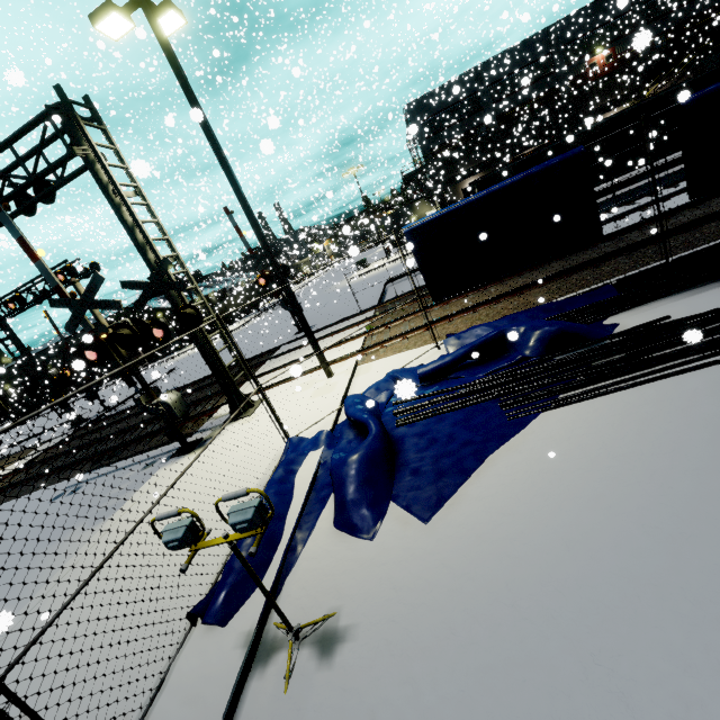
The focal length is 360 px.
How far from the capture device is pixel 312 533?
200 inches

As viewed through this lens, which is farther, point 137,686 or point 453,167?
point 453,167

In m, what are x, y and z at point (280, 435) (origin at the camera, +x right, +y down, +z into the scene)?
(-1.83, 1.75, 8.31)

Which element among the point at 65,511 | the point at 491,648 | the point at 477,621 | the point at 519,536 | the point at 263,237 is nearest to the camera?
the point at 491,648

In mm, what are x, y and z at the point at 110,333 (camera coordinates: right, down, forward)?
(-5959, -632, 8609)

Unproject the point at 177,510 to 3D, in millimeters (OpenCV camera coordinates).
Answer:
(-1626, 1335, 3201)

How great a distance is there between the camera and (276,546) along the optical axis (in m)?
4.90

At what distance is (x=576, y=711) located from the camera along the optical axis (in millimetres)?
2396

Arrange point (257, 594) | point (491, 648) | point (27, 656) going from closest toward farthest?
point (491, 648), point (257, 594), point (27, 656)

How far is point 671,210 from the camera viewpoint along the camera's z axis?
10859 mm

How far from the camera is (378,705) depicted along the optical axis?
9.48 feet

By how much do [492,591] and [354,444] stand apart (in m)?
3.60

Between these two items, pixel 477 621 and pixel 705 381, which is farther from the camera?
pixel 705 381

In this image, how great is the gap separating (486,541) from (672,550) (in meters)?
1.54

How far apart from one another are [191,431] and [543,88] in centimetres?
5076

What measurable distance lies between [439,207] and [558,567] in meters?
52.8

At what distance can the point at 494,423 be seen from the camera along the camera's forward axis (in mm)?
5566

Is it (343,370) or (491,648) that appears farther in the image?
(343,370)

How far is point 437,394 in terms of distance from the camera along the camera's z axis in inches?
264

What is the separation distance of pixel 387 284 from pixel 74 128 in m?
18.8

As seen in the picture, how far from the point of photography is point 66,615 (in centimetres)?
550

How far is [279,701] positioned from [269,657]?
47 cm

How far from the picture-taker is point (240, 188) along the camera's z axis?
9109mm
